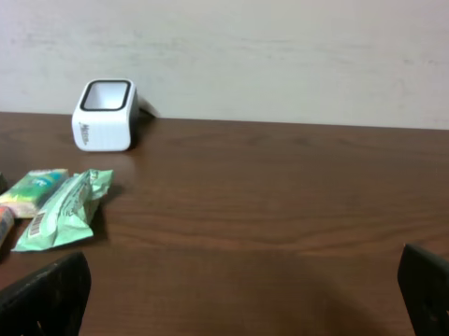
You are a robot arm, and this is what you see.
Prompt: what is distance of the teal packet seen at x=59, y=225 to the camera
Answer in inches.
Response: roughly 11.7 in

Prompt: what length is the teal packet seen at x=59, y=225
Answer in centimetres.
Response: roughly 10.5 cm

